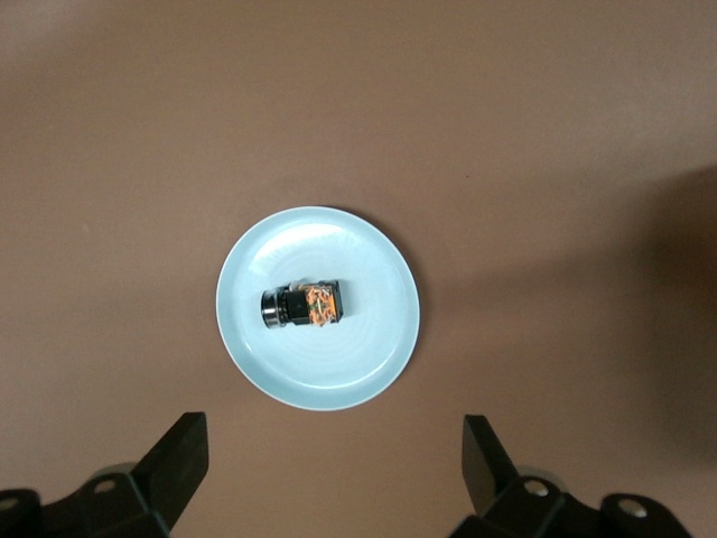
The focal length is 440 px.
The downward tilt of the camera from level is 77 degrees.
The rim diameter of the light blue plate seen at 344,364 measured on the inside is 17.6 cm.
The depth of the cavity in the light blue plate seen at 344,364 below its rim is 1.4 cm.
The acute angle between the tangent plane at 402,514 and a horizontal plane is 0 degrees.
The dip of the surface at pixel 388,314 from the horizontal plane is 8 degrees.
